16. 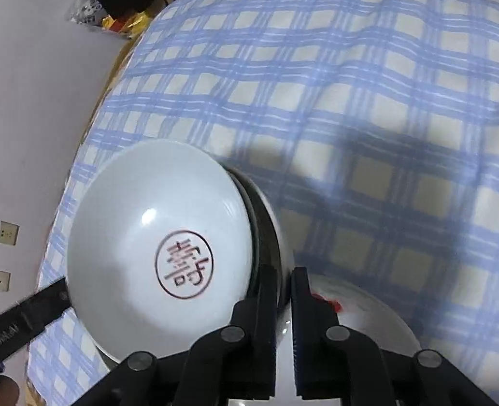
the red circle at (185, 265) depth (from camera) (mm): 160
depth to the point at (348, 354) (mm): 67
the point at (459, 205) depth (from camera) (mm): 178
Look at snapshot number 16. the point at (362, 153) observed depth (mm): 217
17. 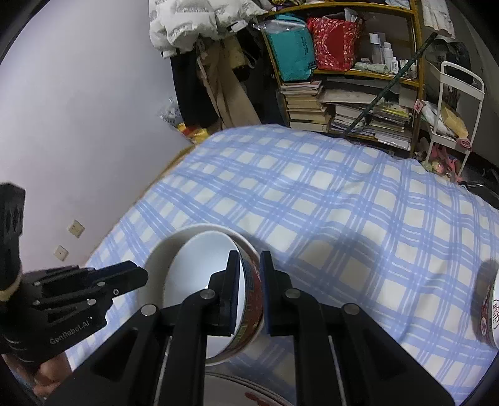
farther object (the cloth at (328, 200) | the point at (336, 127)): point at (336, 127)
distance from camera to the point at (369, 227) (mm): 188
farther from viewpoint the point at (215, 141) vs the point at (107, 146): point at (107, 146)
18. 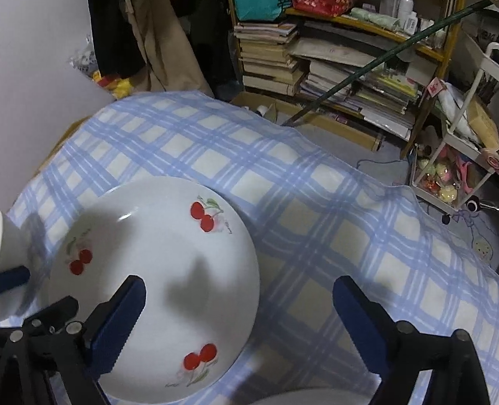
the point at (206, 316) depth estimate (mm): 155
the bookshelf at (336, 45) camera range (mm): 602
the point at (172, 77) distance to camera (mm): 834
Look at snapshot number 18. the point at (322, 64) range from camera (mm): 640
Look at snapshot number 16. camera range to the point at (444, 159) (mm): 190
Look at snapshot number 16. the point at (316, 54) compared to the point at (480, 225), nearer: point at (480, 225)
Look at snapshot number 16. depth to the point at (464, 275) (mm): 165
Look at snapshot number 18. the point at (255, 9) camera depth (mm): 527
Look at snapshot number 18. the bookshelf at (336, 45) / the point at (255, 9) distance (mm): 278
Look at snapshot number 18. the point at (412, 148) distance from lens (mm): 677
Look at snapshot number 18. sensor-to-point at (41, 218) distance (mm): 211
